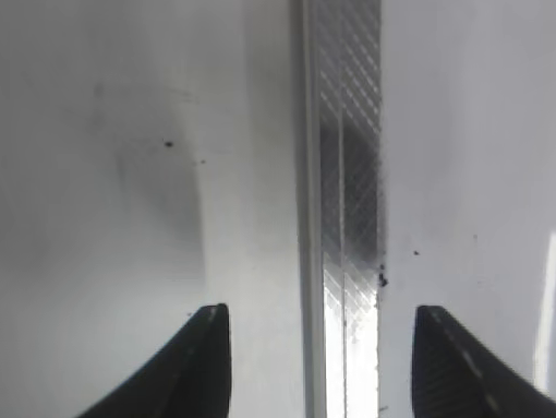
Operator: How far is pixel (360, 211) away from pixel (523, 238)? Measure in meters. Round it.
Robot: 0.05
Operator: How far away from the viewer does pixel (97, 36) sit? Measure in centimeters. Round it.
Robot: 13
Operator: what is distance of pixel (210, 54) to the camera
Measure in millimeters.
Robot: 132
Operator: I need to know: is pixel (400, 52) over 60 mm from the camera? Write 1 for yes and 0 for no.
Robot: 1
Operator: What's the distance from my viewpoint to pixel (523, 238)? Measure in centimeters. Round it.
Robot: 15
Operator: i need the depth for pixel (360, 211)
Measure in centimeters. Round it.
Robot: 15
